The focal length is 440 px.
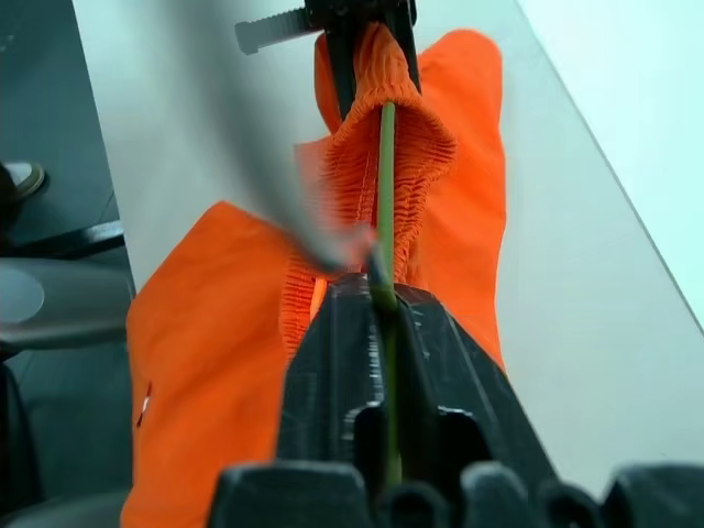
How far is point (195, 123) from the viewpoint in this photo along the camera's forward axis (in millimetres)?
335

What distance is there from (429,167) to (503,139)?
0.25 m

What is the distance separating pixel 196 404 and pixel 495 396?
23.5cm

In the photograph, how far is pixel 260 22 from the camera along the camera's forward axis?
191 millimetres

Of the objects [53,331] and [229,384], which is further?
[53,331]

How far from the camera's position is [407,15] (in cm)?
17.1

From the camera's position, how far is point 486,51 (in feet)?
1.11

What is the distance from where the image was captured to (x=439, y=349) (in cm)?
6.8

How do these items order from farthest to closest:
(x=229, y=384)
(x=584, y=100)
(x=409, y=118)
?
1. (x=584, y=100)
2. (x=229, y=384)
3. (x=409, y=118)

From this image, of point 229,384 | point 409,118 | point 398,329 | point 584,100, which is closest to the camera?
point 398,329

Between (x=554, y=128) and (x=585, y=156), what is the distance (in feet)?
0.11

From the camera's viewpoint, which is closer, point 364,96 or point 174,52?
point 364,96

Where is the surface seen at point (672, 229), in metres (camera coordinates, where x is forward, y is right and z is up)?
(0.344, 0.261, 0.027)

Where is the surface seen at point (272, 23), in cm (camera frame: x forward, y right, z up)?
(18.9, -3.3, 10.5)

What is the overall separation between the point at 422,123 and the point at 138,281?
232mm

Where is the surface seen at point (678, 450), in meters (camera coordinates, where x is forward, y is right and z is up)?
(0.292, 0.225, -0.128)

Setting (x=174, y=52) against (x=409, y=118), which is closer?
(x=409, y=118)

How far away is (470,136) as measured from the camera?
30.5 centimetres

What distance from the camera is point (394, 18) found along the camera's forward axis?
169 mm

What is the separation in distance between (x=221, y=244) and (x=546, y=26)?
357 mm

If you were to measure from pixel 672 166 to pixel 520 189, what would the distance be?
14.5 centimetres

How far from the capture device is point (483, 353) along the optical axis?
69mm

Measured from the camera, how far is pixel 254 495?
0.157 feet
